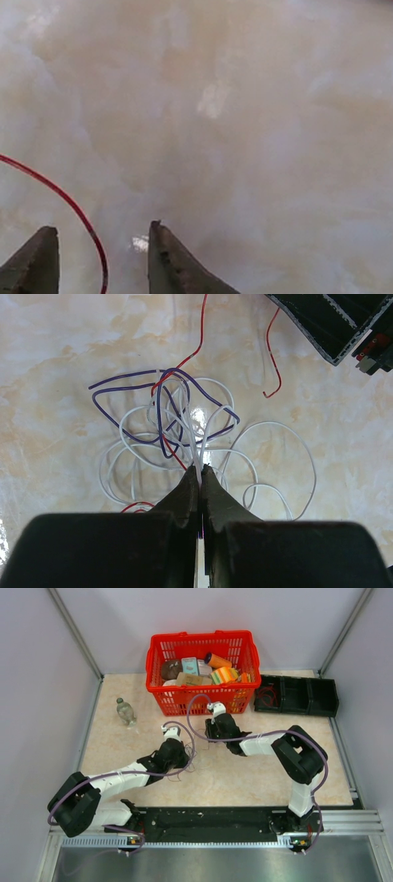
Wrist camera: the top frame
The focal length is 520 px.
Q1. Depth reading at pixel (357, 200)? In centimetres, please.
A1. Roughly 17.6 cm.

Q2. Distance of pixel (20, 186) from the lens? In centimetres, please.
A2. Maybe 17.7 cm.

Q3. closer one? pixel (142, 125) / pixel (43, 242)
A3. Pixel (43, 242), by the look of it.

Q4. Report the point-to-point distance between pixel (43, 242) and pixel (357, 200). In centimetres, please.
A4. Around 10.3 cm, point to point.

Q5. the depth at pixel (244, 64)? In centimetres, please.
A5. Maybe 18.5 cm.

